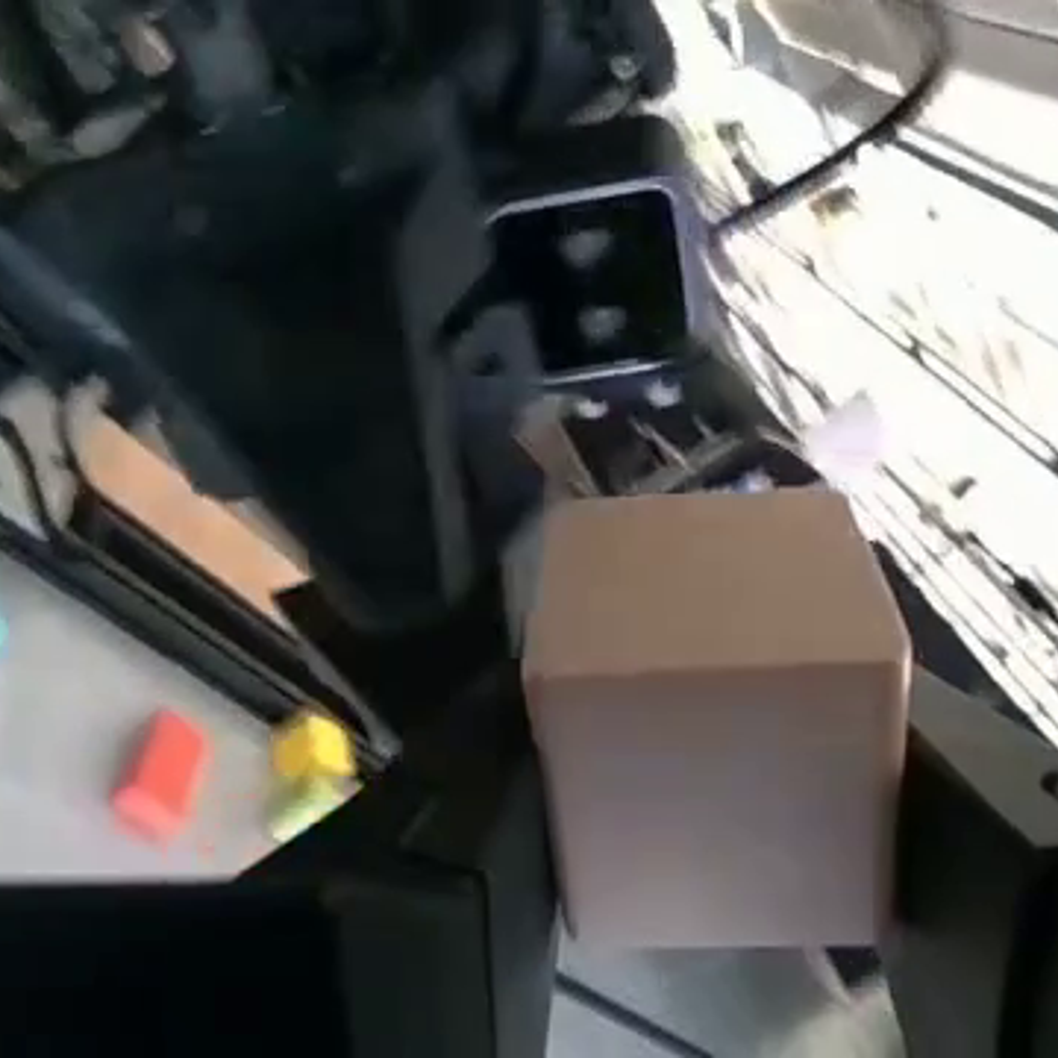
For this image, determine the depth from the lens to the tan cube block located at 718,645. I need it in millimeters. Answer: The tan cube block located at 718,645 sits about 77 millimeters away.
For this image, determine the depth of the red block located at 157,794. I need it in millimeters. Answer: The red block located at 157,794 sits about 441 millimeters away.
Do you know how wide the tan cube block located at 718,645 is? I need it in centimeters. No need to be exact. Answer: Somewhere near 3 centimeters.
